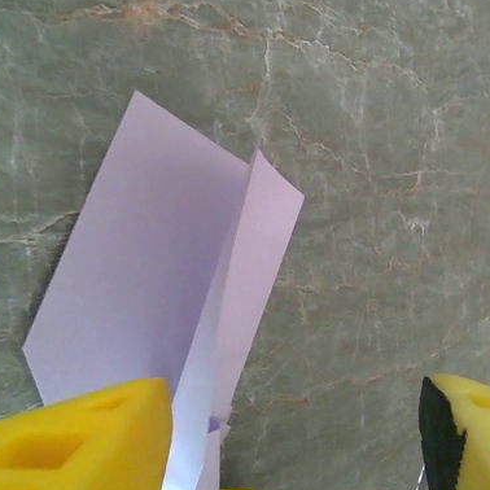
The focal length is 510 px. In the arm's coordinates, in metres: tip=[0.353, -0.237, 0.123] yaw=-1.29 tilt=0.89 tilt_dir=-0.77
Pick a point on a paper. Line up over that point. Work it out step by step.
Paper: pixel (161, 284)
Where the gripper would land: (61, 310)
Error right in the image ≈ 0.038 m
Error up in the image ≈ 0.003 m
Image right, in the arm's axes = (cos(yaw), sin(yaw)) = (cos(-1.29), sin(-1.29)) = (0.277, -0.961)
Image up, in the arm's axes = (-sin(yaw), cos(yaw)) = (0.961, 0.277)
Move = error right × image right + error up × image up = 0.038 × (0.277, -0.961) + 0.003 × (0.961, 0.277) = (0.013, -0.036) m
Goal = tip + move = (0.353, -0.237) + (0.013, -0.036) = (0.366, -0.273) m
Distance to move = √(0.013² + (-0.036)²) = 0.038 m
Lined up before moving (within 0.02 m)? 0.038 ≥ 0.02, so no
